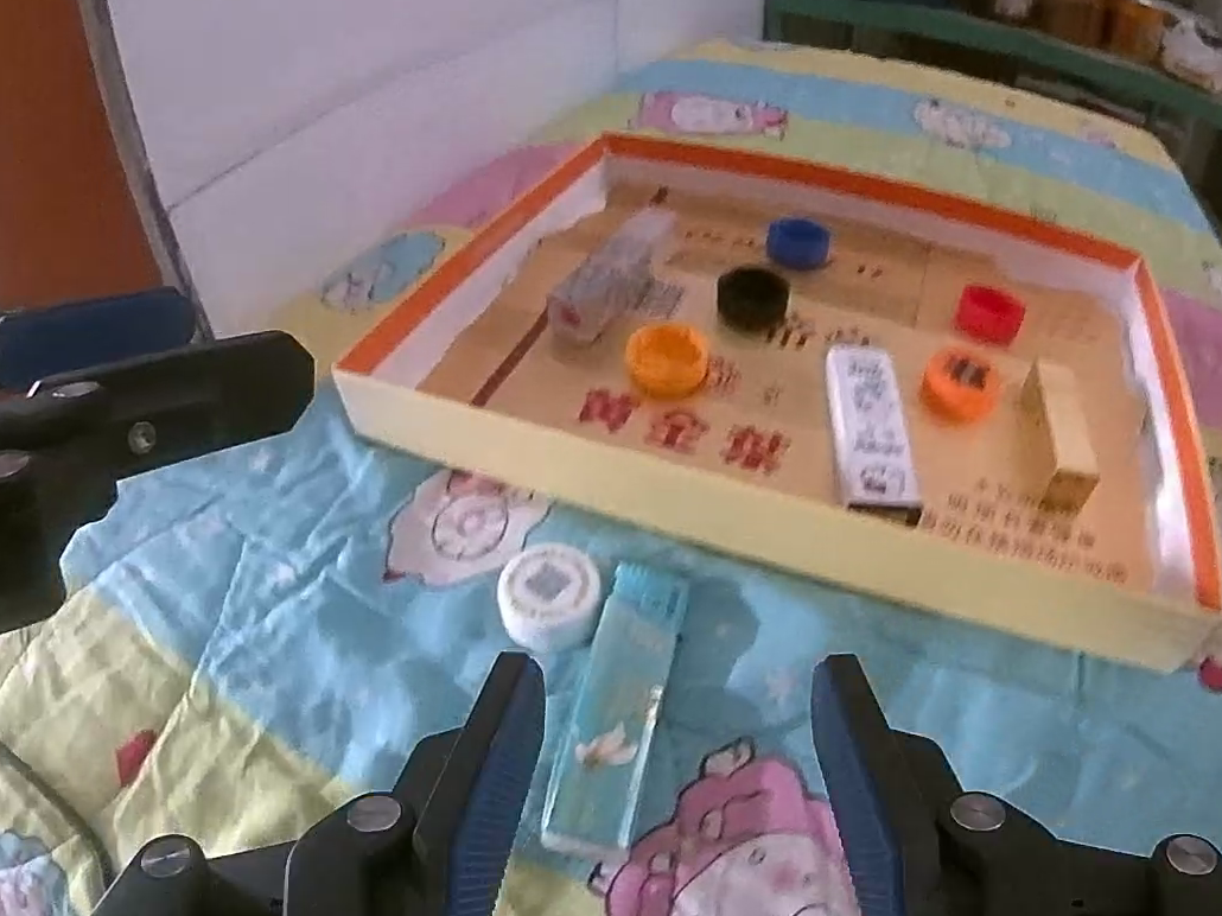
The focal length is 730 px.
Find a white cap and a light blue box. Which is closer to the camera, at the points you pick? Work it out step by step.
White cap: pixel (552, 596), depth ≈ 20.0 cm
Light blue box: pixel (621, 714), depth ≈ 17.8 cm
Depths: 17.8 < 20.0
Closer to the camera: light blue box
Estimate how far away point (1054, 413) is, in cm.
24.3
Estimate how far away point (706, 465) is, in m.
0.25
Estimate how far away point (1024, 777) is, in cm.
17.2
